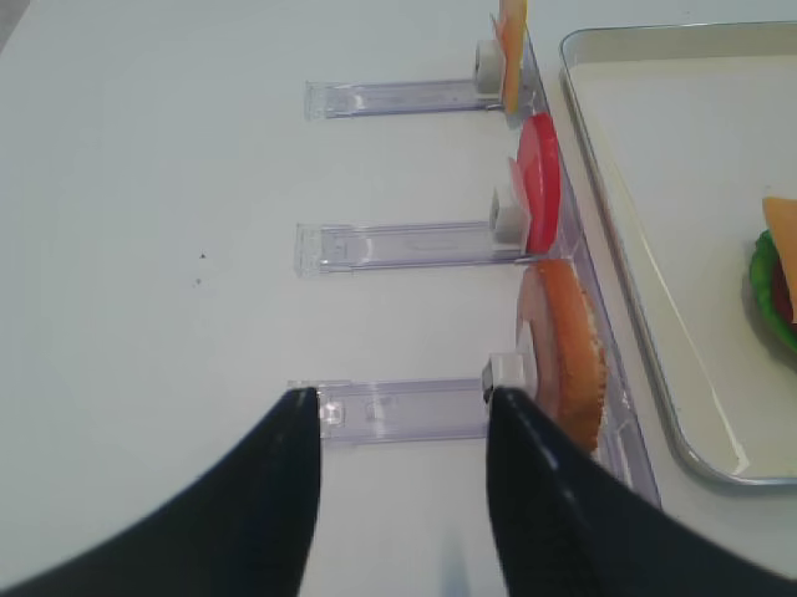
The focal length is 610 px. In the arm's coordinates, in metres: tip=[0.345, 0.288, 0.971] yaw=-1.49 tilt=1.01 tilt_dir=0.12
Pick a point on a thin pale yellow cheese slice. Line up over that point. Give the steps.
Thin pale yellow cheese slice: pixel (778, 210)
Going straight down, the gripper lands at: (427, 587)
Gap right in the picture: about 0.204 m
Gap up in the picture: about 0.182 m
Picture right, in the arm's axes = (cos(yaw), sin(yaw)) = (cos(-1.49), sin(-1.49)) = (0.081, -0.997)
Picture up, in the arm's axes = (-sin(yaw), cos(yaw)) = (0.997, 0.081)
Move = gap right * picture right + gap up * picture up = 0.204 * (0.081, -0.997) + 0.182 * (0.997, 0.081) = (0.198, -0.189) m
Goal = tip + move = (0.345, 0.288) + (0.198, -0.189) = (0.543, 0.099) m
Distance to move = sqrt(0.198^2 + (-0.189)^2) = 0.274 m
Lined up to begin with (within 0.02 m)? 0.274 >= 0.02, so no
